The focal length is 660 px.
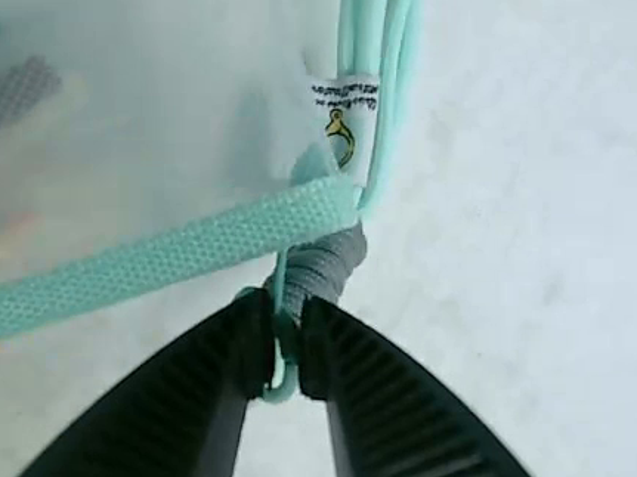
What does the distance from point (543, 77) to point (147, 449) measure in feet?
0.62

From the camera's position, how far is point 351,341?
0.11 m

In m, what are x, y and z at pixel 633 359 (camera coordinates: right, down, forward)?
(0.110, 0.043, 0.235)

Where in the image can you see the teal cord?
(380, 14)

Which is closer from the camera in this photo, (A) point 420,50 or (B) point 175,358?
(B) point 175,358

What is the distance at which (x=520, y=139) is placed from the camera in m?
0.22

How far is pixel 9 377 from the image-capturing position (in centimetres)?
18.7

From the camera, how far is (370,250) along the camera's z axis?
211 mm

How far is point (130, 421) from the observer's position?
91 mm

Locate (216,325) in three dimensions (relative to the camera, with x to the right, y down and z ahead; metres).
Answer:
(-0.018, 0.015, 0.115)

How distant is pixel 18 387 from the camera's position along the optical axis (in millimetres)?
188

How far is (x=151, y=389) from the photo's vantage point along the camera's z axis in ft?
0.32

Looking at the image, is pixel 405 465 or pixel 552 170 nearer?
pixel 405 465

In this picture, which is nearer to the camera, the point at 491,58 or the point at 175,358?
the point at 175,358

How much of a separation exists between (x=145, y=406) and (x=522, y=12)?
0.616 ft

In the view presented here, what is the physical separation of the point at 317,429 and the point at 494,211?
91 mm

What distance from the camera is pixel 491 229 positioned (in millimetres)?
222

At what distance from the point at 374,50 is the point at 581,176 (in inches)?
4.00
